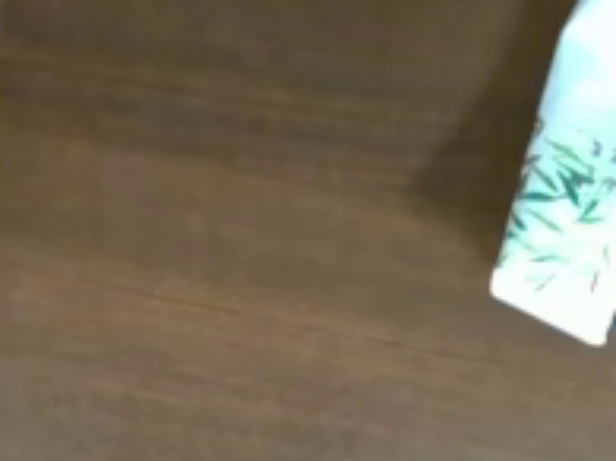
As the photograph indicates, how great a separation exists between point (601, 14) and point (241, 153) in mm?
149

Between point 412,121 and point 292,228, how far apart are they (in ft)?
0.216

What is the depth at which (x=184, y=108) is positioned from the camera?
42.1 cm

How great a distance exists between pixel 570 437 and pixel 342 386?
3.85 inches

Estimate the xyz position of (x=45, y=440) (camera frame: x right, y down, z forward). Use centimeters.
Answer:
(-10.7, 8.6, 40.7)

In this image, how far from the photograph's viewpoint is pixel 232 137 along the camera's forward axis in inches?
16.61

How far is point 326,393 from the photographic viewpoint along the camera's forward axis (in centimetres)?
41.8

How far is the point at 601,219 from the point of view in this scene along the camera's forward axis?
0.392 m

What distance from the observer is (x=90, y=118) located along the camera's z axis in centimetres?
41.7

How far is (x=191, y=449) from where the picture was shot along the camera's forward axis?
1.352ft

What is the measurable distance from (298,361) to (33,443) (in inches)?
4.46

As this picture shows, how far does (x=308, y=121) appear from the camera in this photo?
42.5 centimetres

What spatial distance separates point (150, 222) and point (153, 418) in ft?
0.261

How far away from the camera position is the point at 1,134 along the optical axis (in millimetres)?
414

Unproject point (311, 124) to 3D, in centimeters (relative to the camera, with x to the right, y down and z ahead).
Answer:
(0.1, -4.2, 42.5)

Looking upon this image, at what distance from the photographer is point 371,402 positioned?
42.0 centimetres

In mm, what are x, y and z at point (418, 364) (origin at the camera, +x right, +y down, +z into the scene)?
(45, 56, 422)
